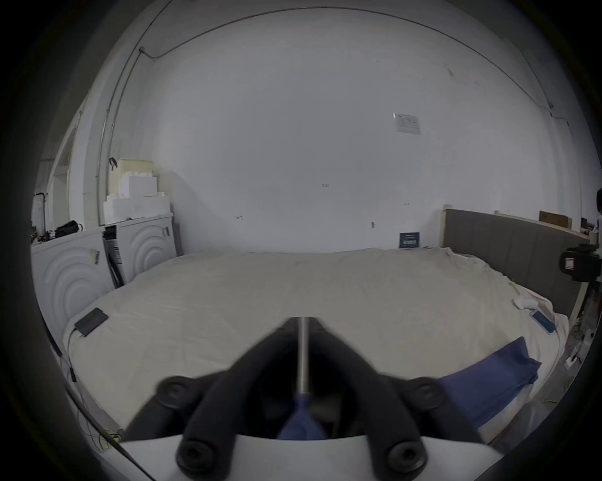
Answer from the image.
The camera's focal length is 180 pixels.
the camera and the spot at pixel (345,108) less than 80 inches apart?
Yes
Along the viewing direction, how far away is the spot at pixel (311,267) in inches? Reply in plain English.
Looking through the camera, the spot at pixel (311,267) is about 35.6 inches away.
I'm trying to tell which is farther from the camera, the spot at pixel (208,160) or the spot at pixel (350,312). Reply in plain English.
Ranking the spot at pixel (208,160) and the spot at pixel (350,312) by depth, the farther comes out as the spot at pixel (208,160).
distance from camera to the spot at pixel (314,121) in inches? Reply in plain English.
From the viewpoint of this photo, the spot at pixel (314,121) is 42.6 inches away.
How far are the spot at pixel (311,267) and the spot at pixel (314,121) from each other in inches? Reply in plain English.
The spot at pixel (311,267) and the spot at pixel (314,121) are 39.8 inches apart.
